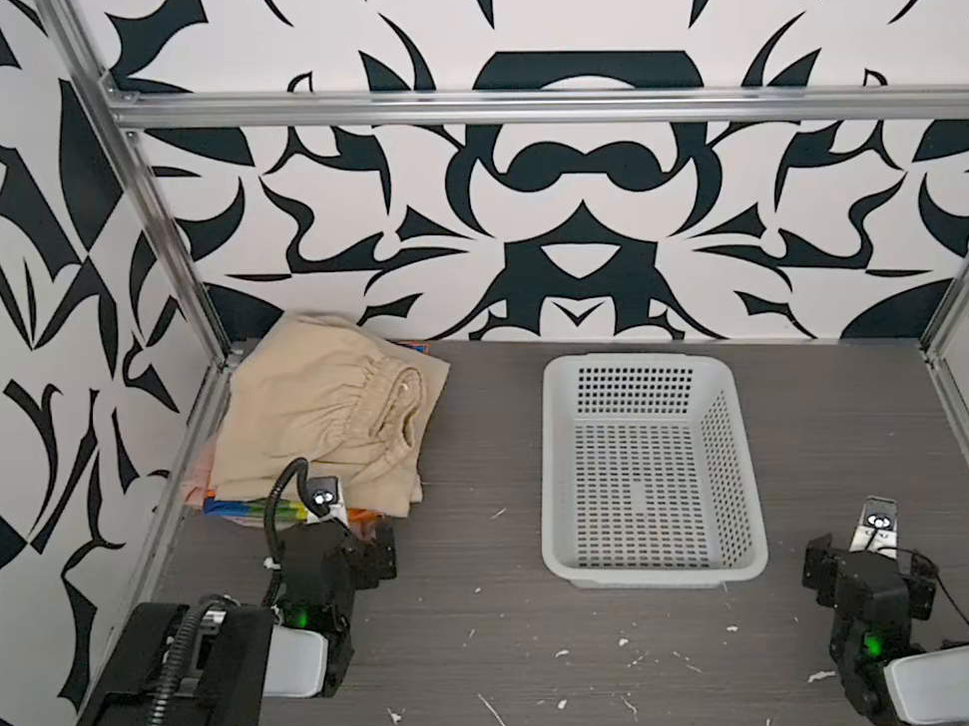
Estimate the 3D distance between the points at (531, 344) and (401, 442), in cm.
39.3
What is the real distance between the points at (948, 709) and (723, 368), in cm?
56.1
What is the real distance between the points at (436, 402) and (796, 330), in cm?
62.4
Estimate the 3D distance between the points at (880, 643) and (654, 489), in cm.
38.3
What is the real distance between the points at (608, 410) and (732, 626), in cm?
36.2
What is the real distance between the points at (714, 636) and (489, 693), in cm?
28.3
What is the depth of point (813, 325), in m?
1.273
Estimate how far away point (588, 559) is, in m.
0.989
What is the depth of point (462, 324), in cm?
126.6
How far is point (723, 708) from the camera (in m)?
0.872
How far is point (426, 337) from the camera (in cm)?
128.6
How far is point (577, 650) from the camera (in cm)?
91.4
